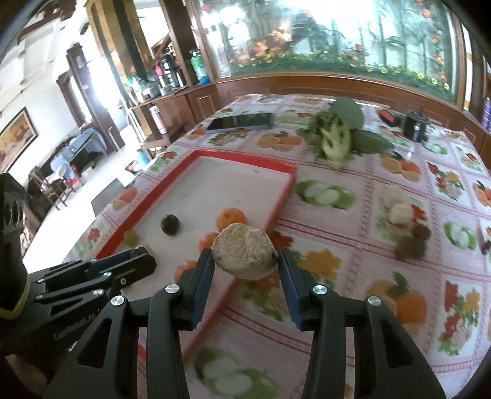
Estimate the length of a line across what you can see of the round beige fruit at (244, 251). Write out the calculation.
Real size ≈ 3.4 cm
Opposite edges: (236, 278), (252, 227)
Size in pixels = √((252 − 236)² + (278 − 227)²) = 53 px
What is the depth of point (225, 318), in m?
0.164
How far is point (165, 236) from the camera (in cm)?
24.8
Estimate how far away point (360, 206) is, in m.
0.212
